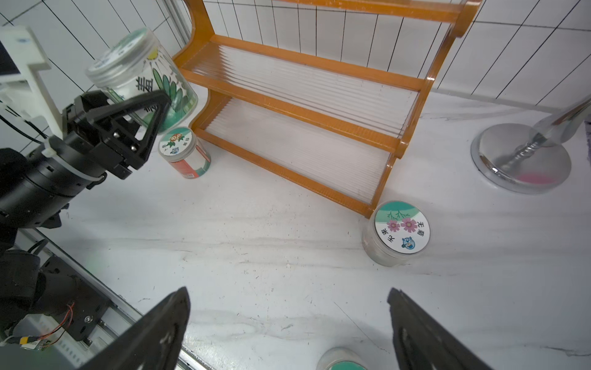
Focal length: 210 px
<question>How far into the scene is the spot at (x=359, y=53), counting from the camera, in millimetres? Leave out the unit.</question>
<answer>576</answer>
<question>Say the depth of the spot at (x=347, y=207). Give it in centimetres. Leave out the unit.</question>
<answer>40.6</answer>
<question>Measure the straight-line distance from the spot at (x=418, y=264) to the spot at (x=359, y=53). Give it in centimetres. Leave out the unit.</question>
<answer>51.8</answer>
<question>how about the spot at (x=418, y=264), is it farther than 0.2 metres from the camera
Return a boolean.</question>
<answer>True</answer>
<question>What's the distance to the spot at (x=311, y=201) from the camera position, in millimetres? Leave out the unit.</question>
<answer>442</answer>
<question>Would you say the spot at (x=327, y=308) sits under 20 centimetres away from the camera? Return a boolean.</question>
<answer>False</answer>
